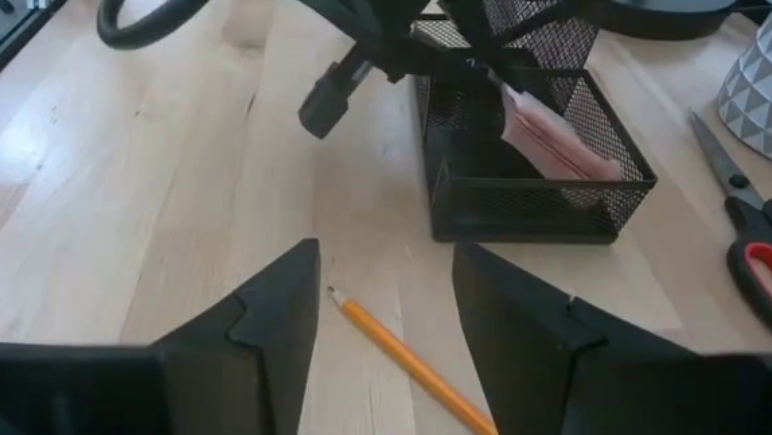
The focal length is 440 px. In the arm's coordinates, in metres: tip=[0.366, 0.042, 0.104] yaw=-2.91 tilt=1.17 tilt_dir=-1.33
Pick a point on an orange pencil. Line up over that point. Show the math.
Orange pencil: pixel (400, 350)
Where the gripper would land: (379, 424)
Error right in the image ≈ 0.011 m
Error up in the image ≈ 0.030 m
Image right, in the arm's axes = (cos(yaw), sin(yaw)) = (cos(-2.91), sin(-2.91)) = (-0.973, -0.230)
Image up, in the arm's axes = (-sin(yaw), cos(yaw)) = (0.230, -0.973)
Move = error right × image right + error up × image up = 0.011 × (-0.973, -0.230) + 0.030 × (0.230, -0.973) = (-0.004, -0.032) m
New position = tip + move = (0.366, 0.042) + (-0.004, -0.032) = (0.362, 0.010) m
Length of the move = √((-0.004)² + (-0.032)²) = 0.032 m
Lined up to begin with (within 0.02 m)? 0.032 ≥ 0.02, so no
